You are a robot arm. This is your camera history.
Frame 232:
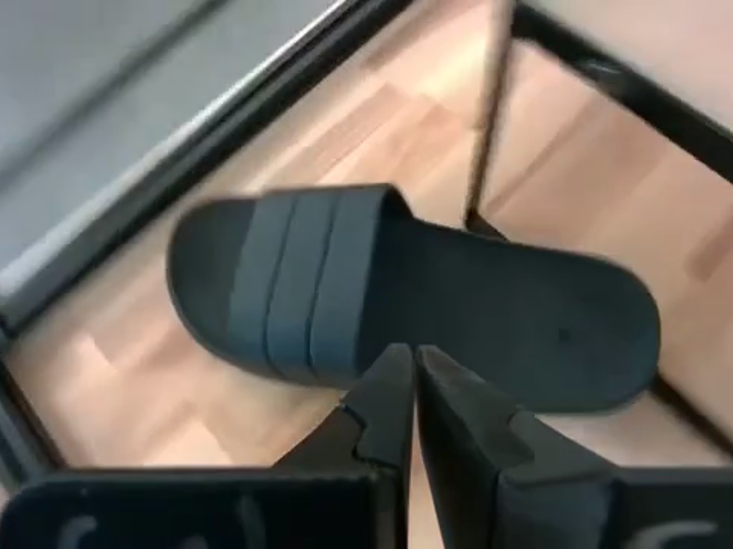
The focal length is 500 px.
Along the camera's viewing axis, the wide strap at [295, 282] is 21.2 cm out.
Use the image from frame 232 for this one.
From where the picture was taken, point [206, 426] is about 25.4 cm away.
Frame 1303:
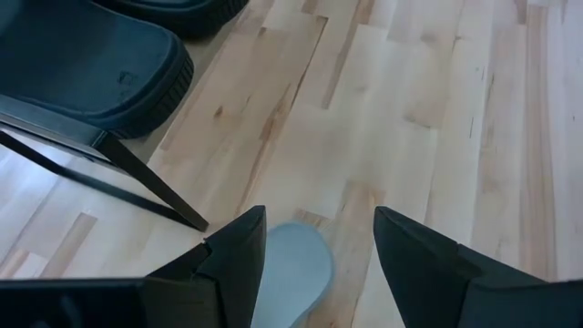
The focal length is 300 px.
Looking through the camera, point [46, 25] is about 17.2 cm away.
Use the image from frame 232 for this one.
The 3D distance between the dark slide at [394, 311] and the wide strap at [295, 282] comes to 5.0 cm.
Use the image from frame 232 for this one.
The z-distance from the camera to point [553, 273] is 23.3 cm.
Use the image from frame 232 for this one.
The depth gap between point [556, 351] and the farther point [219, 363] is 4.2 cm.
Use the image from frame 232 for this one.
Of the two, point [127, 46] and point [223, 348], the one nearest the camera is point [223, 348].
